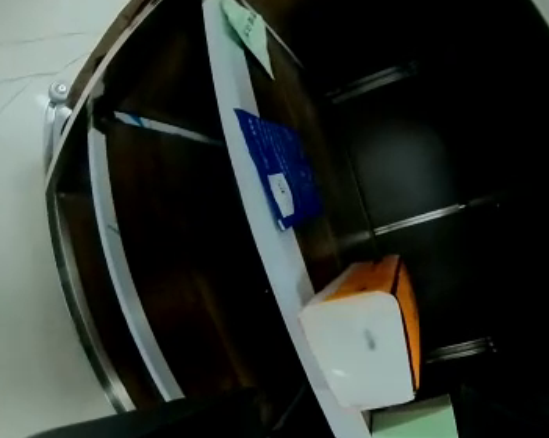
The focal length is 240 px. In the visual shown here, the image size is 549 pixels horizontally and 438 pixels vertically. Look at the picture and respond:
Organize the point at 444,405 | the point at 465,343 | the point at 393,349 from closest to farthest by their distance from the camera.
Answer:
the point at 393,349 < the point at 444,405 < the point at 465,343

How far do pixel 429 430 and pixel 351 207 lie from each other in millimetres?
369

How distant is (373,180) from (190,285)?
17.87 inches

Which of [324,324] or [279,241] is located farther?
[279,241]

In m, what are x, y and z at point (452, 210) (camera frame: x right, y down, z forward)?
(0.393, -0.038, 0.437)

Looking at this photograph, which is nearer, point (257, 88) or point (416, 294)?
point (257, 88)

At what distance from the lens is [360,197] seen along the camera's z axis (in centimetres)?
53.1

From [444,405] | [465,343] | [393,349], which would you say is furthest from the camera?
[465,343]

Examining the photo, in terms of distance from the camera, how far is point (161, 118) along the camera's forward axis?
512mm

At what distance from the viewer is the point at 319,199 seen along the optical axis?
0.279m

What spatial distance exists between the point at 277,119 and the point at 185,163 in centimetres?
35.3

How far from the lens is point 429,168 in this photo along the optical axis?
0.468 metres

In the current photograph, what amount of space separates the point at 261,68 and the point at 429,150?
41.3 cm

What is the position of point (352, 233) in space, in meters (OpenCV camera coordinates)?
(0.127, 0.022, 0.378)

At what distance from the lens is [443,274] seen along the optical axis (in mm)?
441

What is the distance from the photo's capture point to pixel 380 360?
0.417 ft

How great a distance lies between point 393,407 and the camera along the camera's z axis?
0.603 ft

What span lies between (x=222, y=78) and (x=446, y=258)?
0.534m

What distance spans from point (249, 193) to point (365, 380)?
171 millimetres

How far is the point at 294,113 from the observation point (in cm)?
32.1

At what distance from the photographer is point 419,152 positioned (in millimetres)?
480

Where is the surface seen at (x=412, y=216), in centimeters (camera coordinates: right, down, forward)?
(31.0, -1.7, 48.5)

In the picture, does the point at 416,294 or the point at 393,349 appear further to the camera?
the point at 416,294
